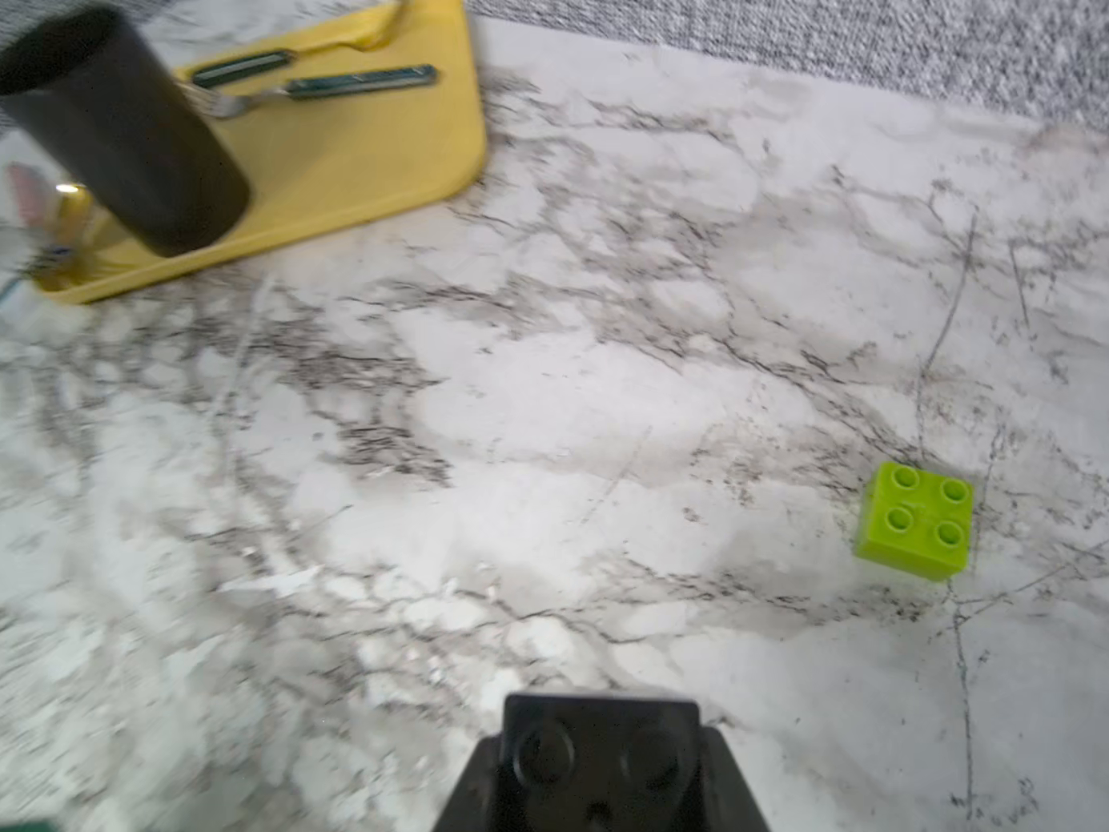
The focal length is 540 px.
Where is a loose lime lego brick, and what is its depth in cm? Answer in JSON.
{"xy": [916, 520], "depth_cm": 19.5}
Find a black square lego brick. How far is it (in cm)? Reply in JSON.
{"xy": [598, 799], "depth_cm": 8.2}
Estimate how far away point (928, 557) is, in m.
0.190
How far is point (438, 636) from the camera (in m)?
0.223
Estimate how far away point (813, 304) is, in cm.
26.5
